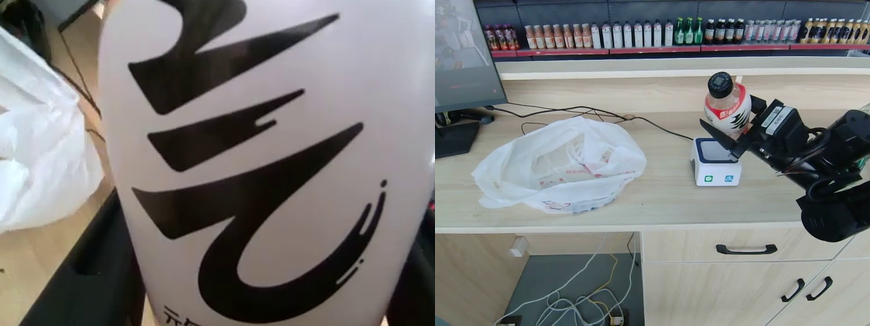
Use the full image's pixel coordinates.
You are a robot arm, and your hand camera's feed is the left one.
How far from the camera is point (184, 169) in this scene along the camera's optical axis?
0.209ft

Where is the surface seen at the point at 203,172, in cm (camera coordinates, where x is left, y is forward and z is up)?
(0.2, 6.3, -0.2)

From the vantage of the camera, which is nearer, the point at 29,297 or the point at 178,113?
the point at 178,113

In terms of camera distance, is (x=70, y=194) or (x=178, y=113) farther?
(x=70, y=194)

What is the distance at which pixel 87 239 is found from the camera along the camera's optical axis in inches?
3.45

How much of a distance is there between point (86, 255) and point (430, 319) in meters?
0.072

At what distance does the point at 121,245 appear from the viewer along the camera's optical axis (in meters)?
0.086

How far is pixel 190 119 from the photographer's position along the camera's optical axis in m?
0.061

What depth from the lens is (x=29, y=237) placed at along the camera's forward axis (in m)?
0.351

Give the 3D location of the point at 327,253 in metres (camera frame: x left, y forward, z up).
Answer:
(-0.020, 0.067, -0.016)

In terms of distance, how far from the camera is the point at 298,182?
0.061 m

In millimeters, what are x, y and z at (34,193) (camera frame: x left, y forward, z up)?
(145, 303, -24)

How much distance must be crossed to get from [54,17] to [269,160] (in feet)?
2.214

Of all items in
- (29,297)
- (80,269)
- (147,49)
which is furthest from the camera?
(29,297)

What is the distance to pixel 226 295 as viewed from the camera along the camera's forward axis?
72mm

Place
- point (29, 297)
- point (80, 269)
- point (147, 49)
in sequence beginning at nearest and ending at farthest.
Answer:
point (147, 49) < point (80, 269) < point (29, 297)

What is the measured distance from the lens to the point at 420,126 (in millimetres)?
60

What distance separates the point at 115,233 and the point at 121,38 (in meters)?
0.047

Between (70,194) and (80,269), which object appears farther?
(70,194)

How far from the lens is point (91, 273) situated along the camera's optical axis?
8.1 cm

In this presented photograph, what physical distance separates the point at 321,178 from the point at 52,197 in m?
0.299
